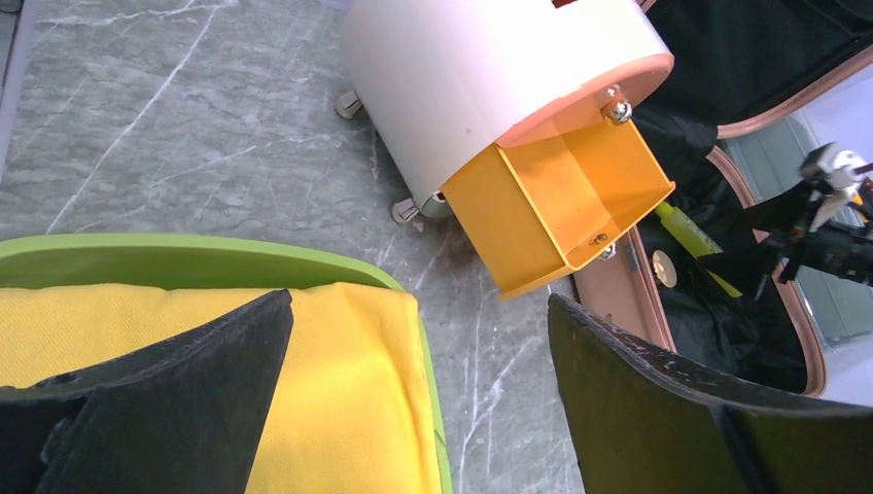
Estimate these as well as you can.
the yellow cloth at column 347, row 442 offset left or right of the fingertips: 0.047 m to the left
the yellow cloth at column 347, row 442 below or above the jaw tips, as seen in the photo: below
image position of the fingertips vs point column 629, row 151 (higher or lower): lower
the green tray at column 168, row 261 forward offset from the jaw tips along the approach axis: 0.076 m
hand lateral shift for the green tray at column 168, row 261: 0.152 m to the left
